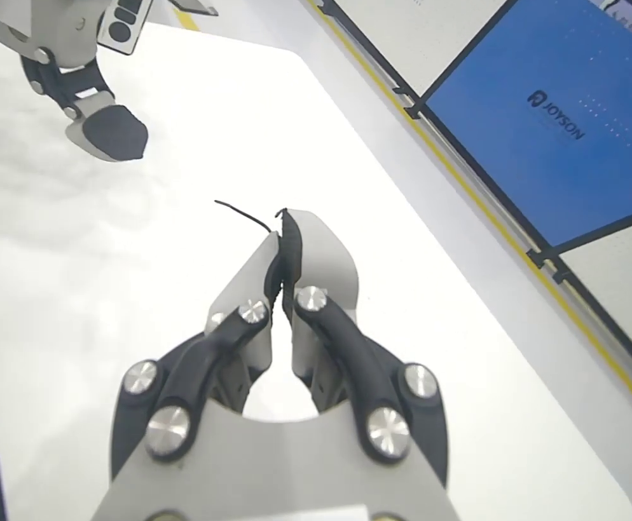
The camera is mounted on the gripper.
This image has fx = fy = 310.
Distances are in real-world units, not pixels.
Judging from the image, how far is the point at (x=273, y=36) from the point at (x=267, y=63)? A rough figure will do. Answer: approximately 1860 mm
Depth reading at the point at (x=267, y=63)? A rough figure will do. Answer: approximately 547 mm
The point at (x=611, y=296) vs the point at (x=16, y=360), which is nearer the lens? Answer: the point at (x=16, y=360)
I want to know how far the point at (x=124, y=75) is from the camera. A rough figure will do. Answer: approximately 352 mm
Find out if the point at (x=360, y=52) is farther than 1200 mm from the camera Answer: yes
